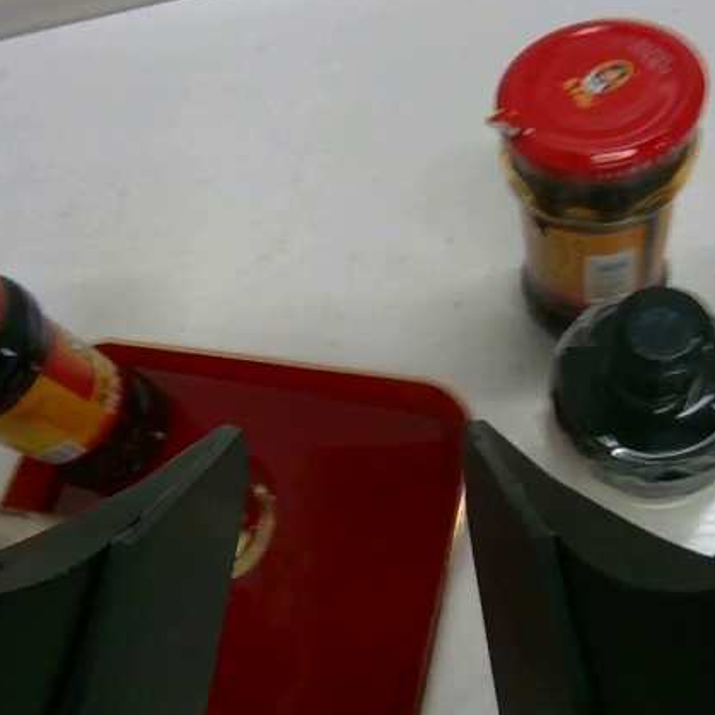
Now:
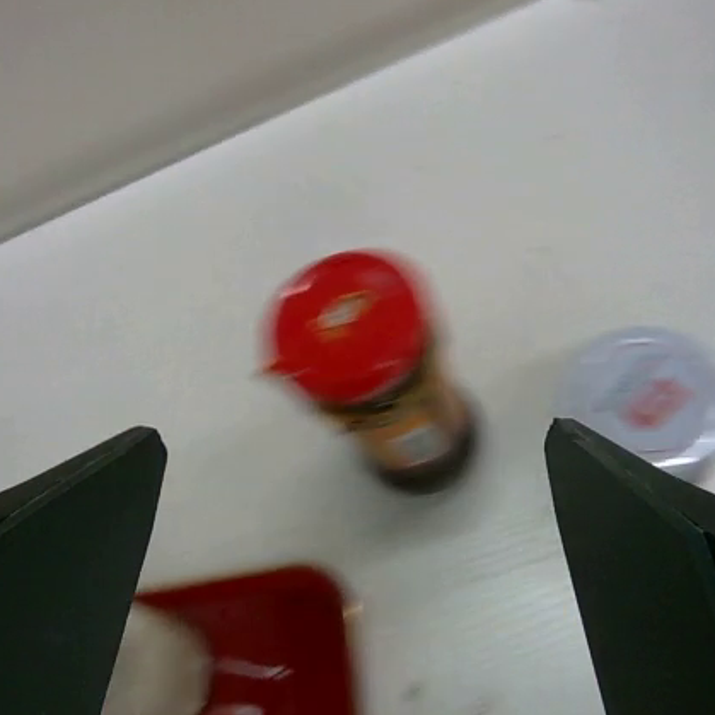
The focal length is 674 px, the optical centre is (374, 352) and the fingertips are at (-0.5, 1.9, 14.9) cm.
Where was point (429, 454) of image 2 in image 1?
[611, 295]
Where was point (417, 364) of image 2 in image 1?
[665, 162]
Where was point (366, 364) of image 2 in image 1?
[600, 146]
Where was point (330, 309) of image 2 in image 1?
[591, 73]
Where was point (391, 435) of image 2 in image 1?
[588, 251]
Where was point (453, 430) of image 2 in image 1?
[648, 278]
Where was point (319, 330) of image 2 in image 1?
[570, 91]
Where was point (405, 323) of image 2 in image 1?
[664, 114]
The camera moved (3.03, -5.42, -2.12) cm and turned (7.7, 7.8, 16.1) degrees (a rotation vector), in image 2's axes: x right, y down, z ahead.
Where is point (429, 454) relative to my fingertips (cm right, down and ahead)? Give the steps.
In image 1: (611, 295)
Lens distortion: small
Without the rotation = (611, 295) rotated by (-7.7, -7.8, -16.1) degrees = (500, 337)
Shift in y = 337 - 454 = -117 px
Pixels from centre = 337 - 352 = -15 px
Depth = (focal length * move down - pixels from centre * move ahead) / shift = (674 * (-5.42) - (-15) * (-2.12)) / (-117) = (-3653.08 - 31.8) / (-117) = -3684.88 / (-117) = 31.5 cm
Right of the camera = (x - centre x) * depth / focal length = (429 - 374) * 31.5 / 674 = 2.6 cm
Down from the camera = (y - centre y) * depth / focal length = (454 - 352) * 31.5 / 674 = 4.8 cm
From the fingertips = (right, down, depth) - fingertips = (2.6, 4.8, 31.5) - (-0.5, 1.9, 14.9) = (3.1, 2.9, 16.6) cm
Would the fingertips close on that exact spot? no
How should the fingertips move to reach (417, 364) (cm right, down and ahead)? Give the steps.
In image 1: (665, 162)
Lens distortion: small
Without the rotation = (665, 162) rotated by (-7.7, -7.8, -16.1) degrees = (509, 207)
Shift in y = 207 - 364 = -157 px
Pixels from centre = 207 - 352 = -145 px
Depth = (focal length * move down - pixels from centre * move ahead) / shift = (674 * (-5.42) - (-145) * (-2.12)) / (-157) = (-3653.08 - 307.4) / (-157) = -3960.48 / (-157) = 25.2 cm
Right of the camera = (x - centre x) * depth / focal length = (417 - 374) * 25.2 / 674 = 1.6 cm
Down from the camera = (y - centre y) * depth / focal length = (364 - 352) * 25.2 / 674 = 0.4 cm
From the fingertips = (right, down, depth) - fingertips = (1.6, 0.4, 25.2) - (-0.5, 1.9, 14.9) = (2.1, -1.5, 10.3) cm
Would the fingertips close on that exact spot? no
